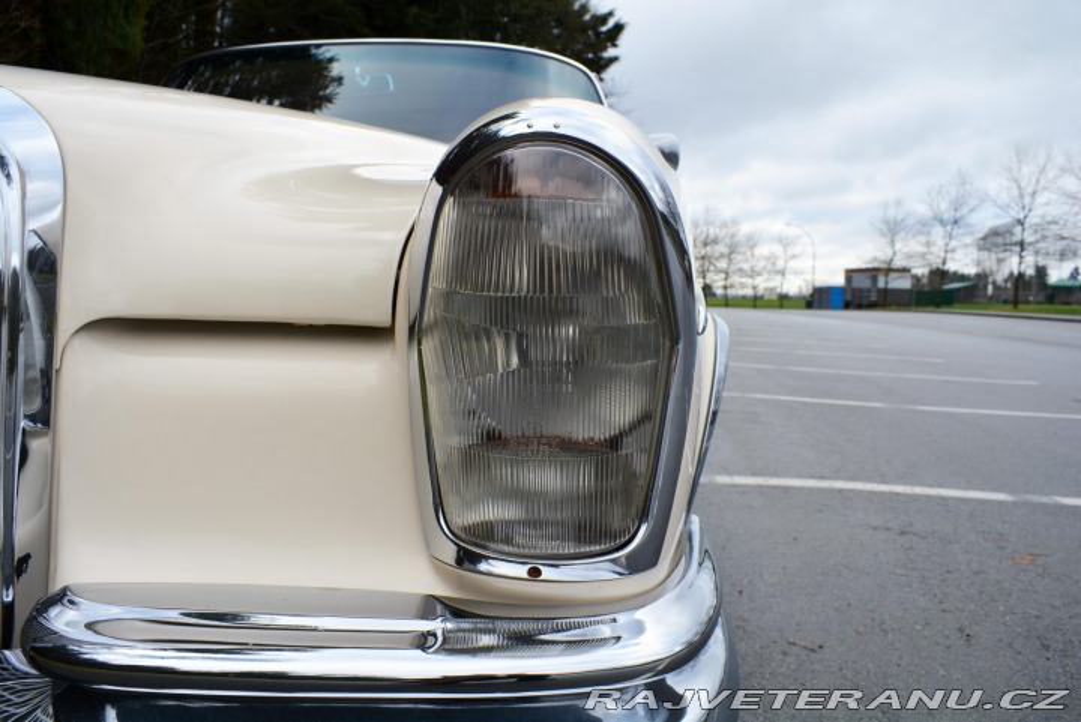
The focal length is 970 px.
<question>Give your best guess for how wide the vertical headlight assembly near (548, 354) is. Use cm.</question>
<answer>21.9 cm.</answer>
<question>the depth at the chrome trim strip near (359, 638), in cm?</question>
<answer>77.4 cm.</answer>
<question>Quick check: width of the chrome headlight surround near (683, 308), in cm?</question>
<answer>24.1 cm.</answer>
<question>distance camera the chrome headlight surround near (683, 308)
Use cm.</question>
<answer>82.9 cm.</answer>
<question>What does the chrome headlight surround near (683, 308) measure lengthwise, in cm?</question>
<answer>40.6 cm.</answer>
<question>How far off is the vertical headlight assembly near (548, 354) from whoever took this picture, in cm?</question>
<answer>82.5 cm.</answer>
